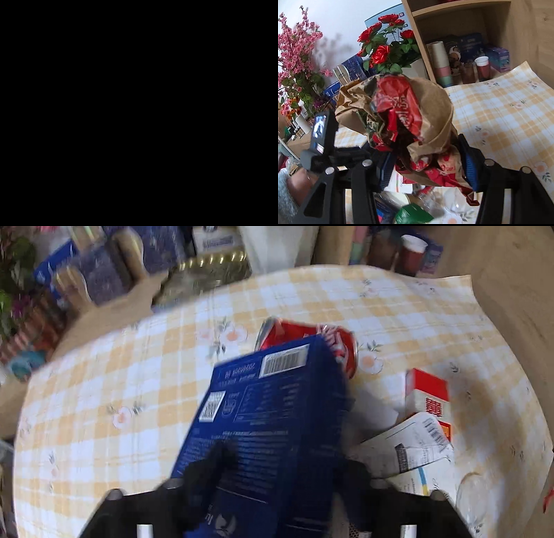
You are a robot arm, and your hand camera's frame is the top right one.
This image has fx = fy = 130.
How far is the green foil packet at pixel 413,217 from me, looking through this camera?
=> Roughly 17.4 cm.
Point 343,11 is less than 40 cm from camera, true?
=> No
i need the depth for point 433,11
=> Point 433,11 sits about 36.4 cm away.
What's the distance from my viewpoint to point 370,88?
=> Approximately 9.0 cm.
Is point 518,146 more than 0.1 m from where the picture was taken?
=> Yes
